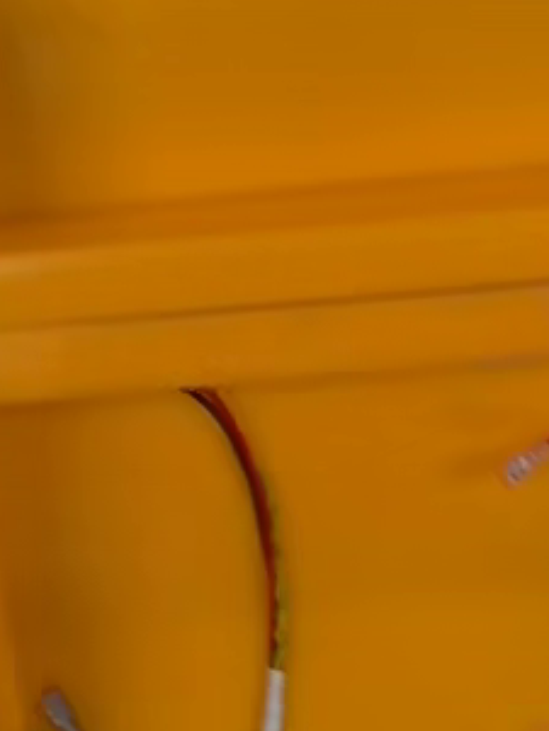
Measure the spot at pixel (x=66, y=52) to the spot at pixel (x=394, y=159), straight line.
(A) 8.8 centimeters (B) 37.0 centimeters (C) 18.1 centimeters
A

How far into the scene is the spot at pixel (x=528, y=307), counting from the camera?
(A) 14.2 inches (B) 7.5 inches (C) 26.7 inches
B

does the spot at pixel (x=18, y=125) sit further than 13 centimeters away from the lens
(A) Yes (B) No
A

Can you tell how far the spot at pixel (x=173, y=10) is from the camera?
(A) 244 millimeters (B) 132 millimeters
A

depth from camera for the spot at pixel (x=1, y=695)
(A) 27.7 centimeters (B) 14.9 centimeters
A

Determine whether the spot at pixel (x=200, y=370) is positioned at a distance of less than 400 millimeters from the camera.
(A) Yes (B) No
A

